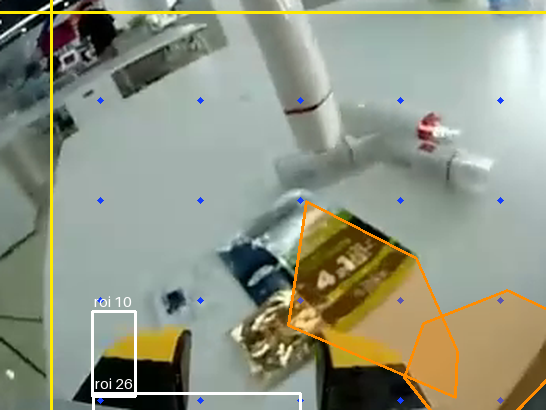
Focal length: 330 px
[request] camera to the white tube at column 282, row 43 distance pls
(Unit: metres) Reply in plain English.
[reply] The distance from the camera to the white tube at column 282, row 43 comes out to 0.168 meters.
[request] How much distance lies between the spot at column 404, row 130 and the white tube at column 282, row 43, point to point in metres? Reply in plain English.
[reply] The spot at column 404, row 130 and the white tube at column 282, row 43 sit about 0.207 meters from each other.
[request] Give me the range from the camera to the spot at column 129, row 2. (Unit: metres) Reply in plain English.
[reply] The camera sees the spot at column 129, row 2 at a depth of 4.099 meters.
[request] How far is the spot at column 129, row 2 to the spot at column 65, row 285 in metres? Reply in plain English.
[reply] Between the spot at column 129, row 2 and the spot at column 65, row 285, the distance is 5.325 meters.
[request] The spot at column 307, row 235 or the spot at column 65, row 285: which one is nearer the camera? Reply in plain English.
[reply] Depth-wise, of the spot at column 307, row 235 and the spot at column 65, row 285, the nearer is the spot at column 307, row 235.
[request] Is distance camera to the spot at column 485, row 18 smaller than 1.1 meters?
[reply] Yes.
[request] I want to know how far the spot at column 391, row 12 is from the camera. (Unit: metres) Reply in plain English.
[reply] The depth of the spot at column 391, row 12 is 0.853 meters.
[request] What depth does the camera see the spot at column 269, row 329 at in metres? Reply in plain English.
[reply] The spot at column 269, row 329 lies at roughly 0.240 meters from the camera.
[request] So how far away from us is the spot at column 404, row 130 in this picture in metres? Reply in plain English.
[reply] The distance from the camera to the spot at column 404, row 130 is 0.326 meters.
